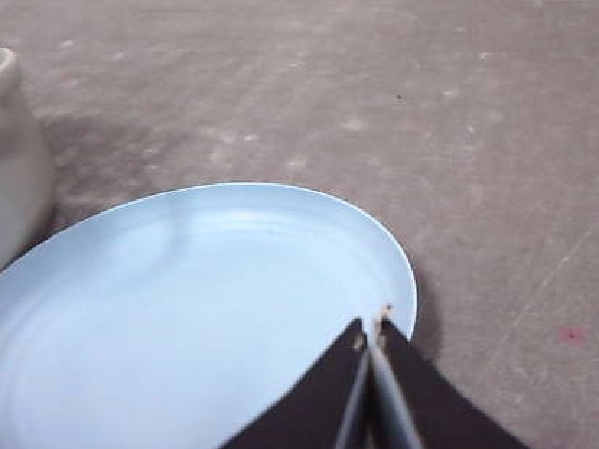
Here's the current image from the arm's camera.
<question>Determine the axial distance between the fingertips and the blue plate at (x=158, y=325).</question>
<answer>Roughly 0.152 metres.</answer>
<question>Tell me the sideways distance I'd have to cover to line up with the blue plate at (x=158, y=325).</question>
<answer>Maybe 0.100 metres left.</answer>
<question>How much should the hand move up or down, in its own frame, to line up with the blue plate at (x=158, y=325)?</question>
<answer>The gripper should go 0.091 metres down.</answer>
